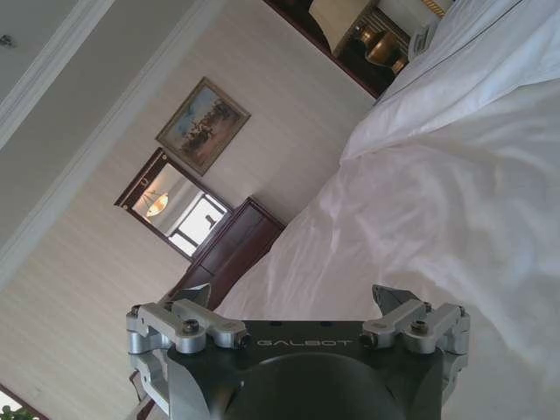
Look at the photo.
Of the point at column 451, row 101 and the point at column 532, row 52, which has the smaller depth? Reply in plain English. Pretty sure it's the point at column 532, row 52.
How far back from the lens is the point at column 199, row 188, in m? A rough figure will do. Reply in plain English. Close to 3.5 m.
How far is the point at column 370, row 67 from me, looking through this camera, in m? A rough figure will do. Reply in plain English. It's roughly 3.3 m from the lens.
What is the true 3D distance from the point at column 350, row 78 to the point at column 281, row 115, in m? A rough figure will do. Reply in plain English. I'd say 0.8 m.
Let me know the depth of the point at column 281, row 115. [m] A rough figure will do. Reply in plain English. About 3.5 m.
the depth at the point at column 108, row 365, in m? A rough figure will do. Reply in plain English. It's about 3.6 m away.
